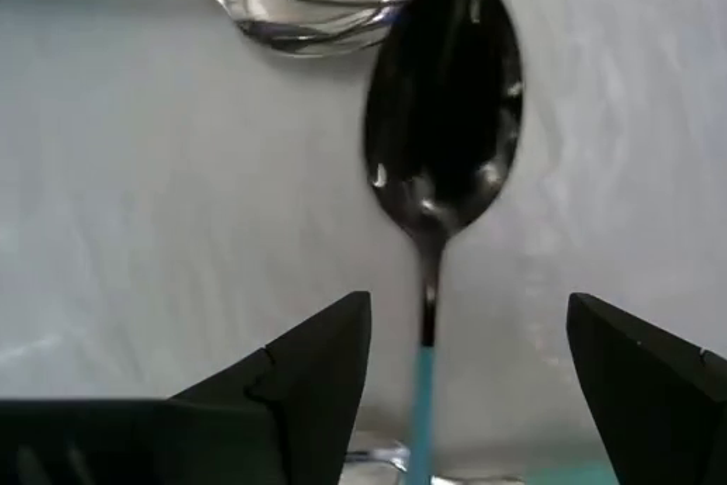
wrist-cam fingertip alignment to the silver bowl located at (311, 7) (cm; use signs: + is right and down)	(-4.3, -7.0)
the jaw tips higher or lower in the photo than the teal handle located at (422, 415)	higher
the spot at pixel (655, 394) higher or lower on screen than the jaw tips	lower
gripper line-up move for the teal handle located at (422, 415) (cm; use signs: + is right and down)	(-1.3, 4.8)
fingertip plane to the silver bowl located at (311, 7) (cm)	4.2
